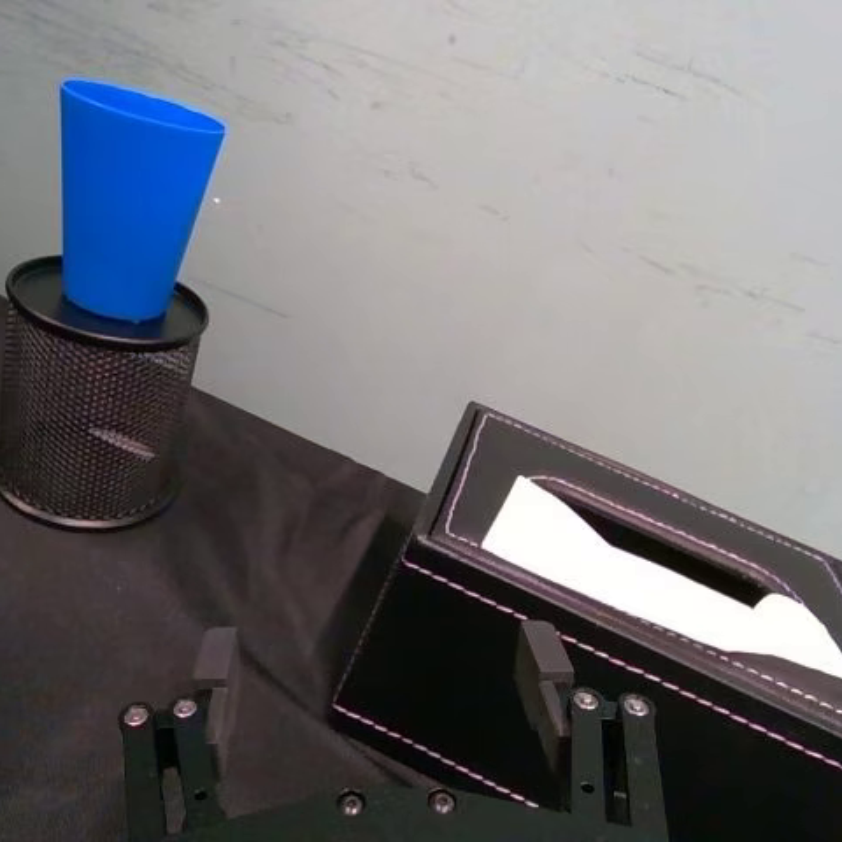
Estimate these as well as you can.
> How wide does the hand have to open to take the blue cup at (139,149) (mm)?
Approximately 51 mm
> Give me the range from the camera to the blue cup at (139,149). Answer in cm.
Approximately 24.4 cm
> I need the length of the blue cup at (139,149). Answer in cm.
Approximately 9.4 cm
